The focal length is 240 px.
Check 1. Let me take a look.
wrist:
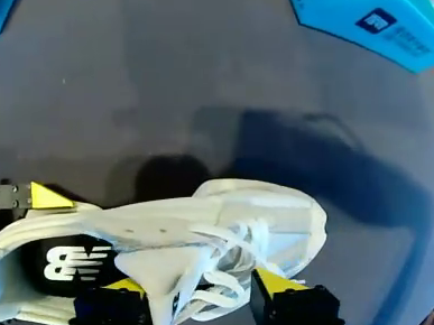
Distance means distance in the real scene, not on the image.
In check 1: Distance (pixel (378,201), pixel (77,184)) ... 39 centimeters
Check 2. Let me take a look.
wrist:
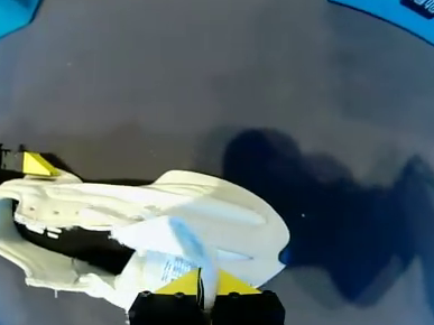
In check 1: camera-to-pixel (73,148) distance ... 19 centimeters
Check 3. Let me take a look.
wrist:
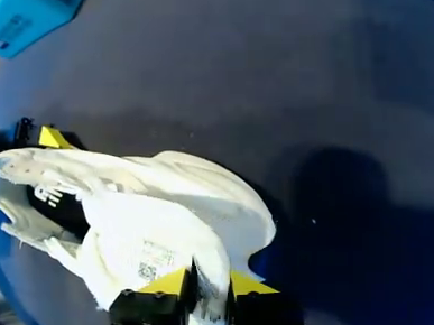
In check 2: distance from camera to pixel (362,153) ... 20 centimeters
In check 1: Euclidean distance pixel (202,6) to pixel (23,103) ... 23 centimeters
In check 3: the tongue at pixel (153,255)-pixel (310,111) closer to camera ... the tongue at pixel (153,255)
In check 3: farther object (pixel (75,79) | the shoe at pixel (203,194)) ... pixel (75,79)
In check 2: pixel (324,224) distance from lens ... 21 centimeters
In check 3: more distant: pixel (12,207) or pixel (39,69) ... pixel (39,69)
